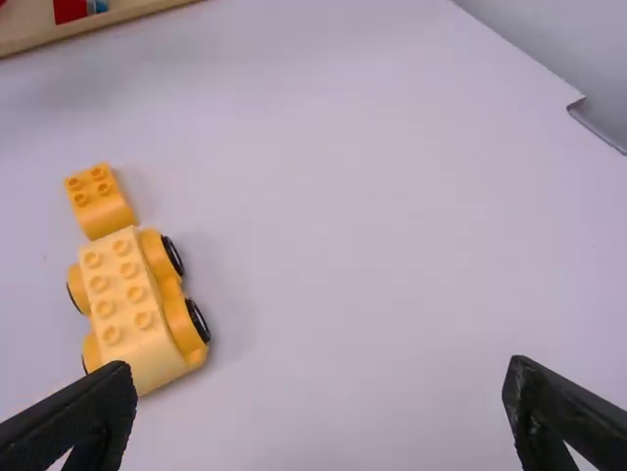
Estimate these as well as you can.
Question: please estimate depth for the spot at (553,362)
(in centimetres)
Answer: 21.7

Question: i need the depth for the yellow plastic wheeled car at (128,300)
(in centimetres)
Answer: 19.8

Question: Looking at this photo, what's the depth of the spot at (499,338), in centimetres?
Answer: 22.5

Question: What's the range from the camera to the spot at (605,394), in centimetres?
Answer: 20.8

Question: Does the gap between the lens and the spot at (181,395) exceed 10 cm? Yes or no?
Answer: yes

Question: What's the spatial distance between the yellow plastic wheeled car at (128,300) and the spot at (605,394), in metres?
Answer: 0.261

